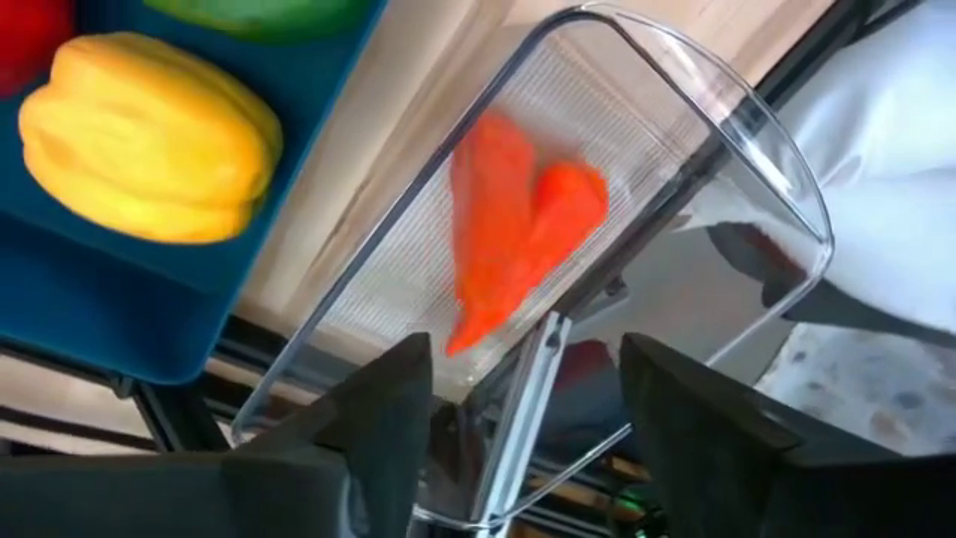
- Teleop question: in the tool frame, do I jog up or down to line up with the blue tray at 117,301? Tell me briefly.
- Move the gripper down.
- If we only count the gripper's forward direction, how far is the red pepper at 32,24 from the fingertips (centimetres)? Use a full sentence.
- Projected onto the approach axis, the distance from the fingertips to the red pepper at 32,24 comes to 9.4 centimetres.
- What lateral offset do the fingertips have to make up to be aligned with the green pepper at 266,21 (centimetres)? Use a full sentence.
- In the left-right direction, the green pepper at 266,21 is displaced from the claw by 8.2 centimetres to the left.
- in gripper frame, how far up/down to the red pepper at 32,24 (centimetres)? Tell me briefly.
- Shift 8.0 centimetres up.
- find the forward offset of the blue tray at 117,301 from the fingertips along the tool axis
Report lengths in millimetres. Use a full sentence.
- The remaining forward travel before the fingers are even with the blue tray at 117,301 is 137 millimetres.
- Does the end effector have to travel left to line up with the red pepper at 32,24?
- yep
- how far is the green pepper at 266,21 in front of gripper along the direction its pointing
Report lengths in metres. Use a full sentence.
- The forward distance from the fingertips along the approach axis to the green pepper at 266,21 is 0.080 metres.
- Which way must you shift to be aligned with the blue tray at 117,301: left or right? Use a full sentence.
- The lateral correction needed for the blue tray at 117,301 is to the left.
